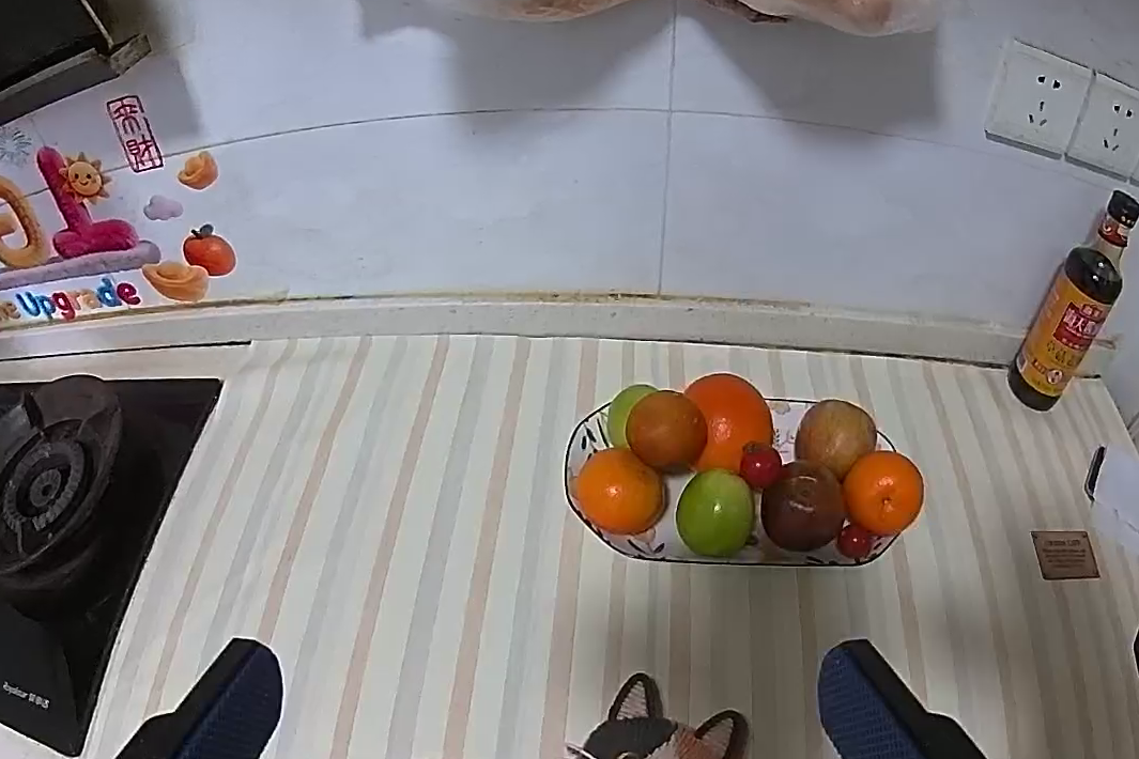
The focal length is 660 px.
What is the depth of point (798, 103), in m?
0.423
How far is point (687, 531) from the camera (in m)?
0.448
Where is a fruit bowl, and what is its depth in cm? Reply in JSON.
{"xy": [658, 543], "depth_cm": 47.6}
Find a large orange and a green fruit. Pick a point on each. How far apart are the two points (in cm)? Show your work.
Large orange: pixel (735, 413), depth ≈ 46.8 cm
Green fruit: pixel (717, 509), depth ≈ 43.7 cm
Offset across the image ≈ 7.1 cm
Depth offset = 46.8 − 43.7 = 3.1 cm
Straight-line distance = √(offset across the image² + depth offset²) = √(7.1² + 3.1²) = 7.7 cm
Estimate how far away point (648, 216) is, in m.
0.529
